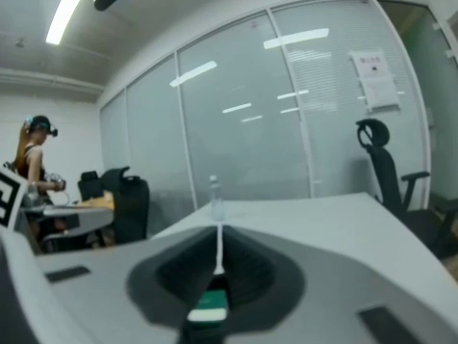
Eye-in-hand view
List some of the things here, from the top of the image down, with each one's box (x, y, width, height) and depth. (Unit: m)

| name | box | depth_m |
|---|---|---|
| black office chair | [100, 167, 50, 77] | 0.776 |
| black office chair | [78, 172, 26, 29] | 2.140 |
| clear plastic bottle | [210, 175, 15, 48] | 0.698 |

